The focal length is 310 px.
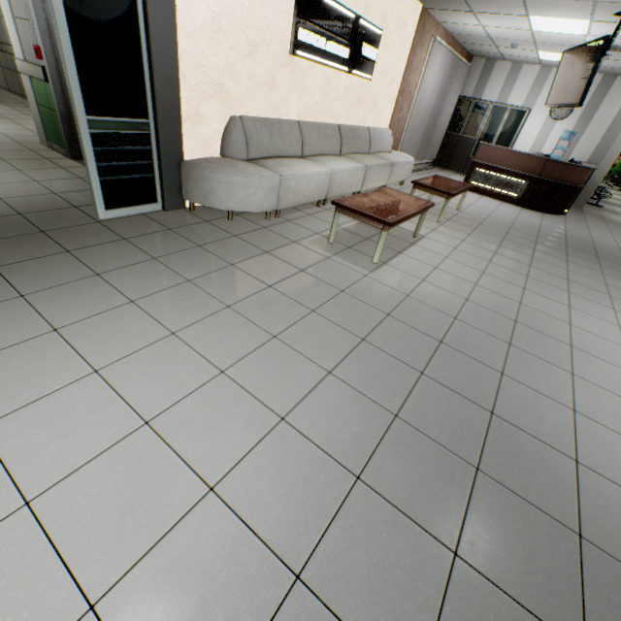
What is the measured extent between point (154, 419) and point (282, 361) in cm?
83

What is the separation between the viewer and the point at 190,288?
8.63 ft

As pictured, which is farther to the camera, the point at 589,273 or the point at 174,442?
the point at 589,273

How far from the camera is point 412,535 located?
1400mm

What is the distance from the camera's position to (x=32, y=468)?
1350 mm

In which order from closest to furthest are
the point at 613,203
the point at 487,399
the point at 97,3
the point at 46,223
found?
the point at 487,399
the point at 97,3
the point at 46,223
the point at 613,203

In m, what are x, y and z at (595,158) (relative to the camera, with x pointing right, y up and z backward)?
(8.58, 4.57, -9.35)

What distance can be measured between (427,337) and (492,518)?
1395 millimetres

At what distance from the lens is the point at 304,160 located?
478 cm

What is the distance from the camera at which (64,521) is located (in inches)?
48.1

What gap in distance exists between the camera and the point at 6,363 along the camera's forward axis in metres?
1.74

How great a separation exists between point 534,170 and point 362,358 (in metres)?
8.36

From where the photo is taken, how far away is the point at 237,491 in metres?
1.42

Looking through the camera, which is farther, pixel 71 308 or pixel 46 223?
pixel 46 223

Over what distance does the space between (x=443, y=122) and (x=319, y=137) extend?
290 inches

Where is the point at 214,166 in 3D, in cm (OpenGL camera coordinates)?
(-112, 168, -362)

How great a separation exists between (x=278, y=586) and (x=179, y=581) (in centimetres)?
36

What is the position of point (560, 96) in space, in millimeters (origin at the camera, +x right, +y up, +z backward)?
(4438, 3801, -5516)

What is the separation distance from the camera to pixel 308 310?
267cm

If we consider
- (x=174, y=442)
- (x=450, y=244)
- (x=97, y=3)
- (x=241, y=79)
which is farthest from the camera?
(x=450, y=244)

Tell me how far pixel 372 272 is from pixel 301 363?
1.74m

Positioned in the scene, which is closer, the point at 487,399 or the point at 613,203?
the point at 487,399

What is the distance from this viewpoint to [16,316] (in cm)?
203
